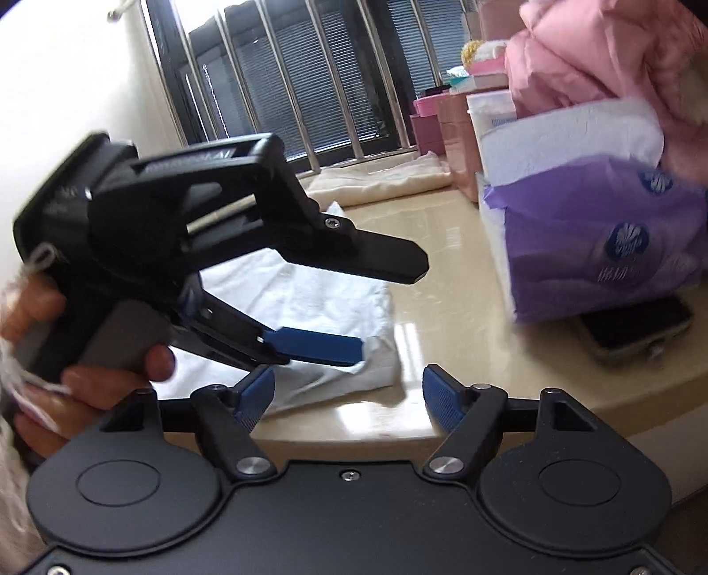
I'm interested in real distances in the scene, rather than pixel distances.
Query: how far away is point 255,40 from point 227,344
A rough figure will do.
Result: 971 mm.
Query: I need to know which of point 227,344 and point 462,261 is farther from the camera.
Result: Point 462,261.
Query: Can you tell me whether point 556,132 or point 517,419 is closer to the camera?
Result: Point 517,419.
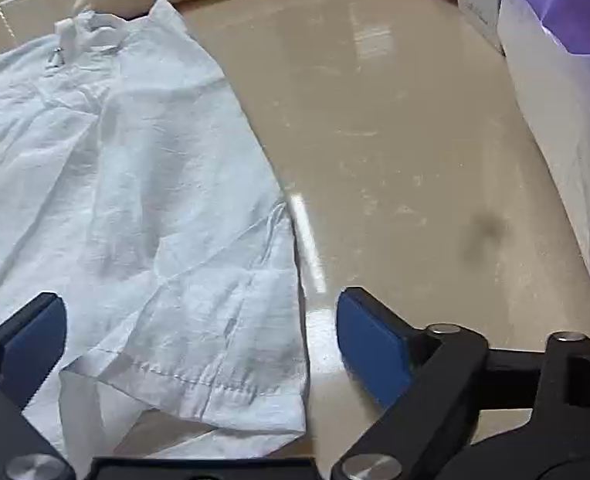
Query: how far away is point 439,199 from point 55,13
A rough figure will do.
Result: 458 mm.
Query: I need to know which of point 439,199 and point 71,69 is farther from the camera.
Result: Point 71,69.
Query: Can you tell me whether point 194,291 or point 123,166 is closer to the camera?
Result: Point 194,291.
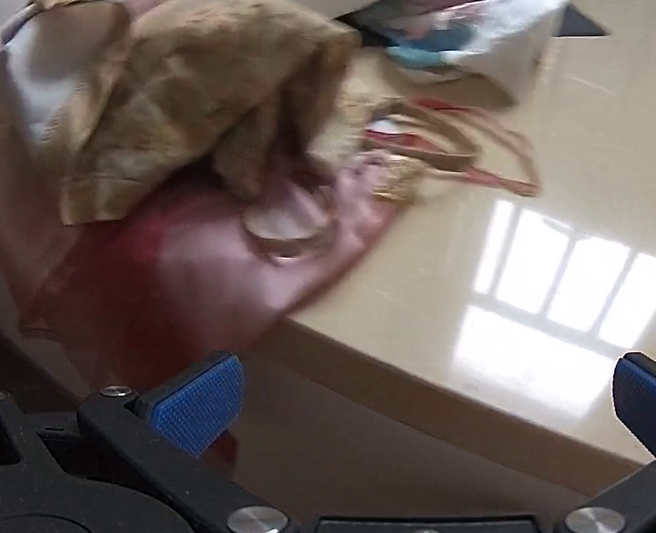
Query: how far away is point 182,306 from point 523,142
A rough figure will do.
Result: 226 mm.
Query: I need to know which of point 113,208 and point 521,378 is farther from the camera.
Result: Point 113,208.
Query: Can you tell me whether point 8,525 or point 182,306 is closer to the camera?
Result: Point 8,525.
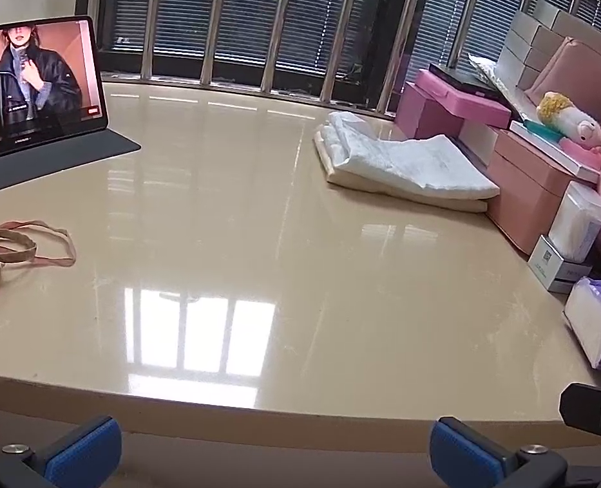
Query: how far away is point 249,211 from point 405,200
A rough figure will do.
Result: 238 mm.
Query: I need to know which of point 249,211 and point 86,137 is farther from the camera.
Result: Point 86,137.
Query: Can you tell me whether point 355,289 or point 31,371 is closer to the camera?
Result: Point 31,371.
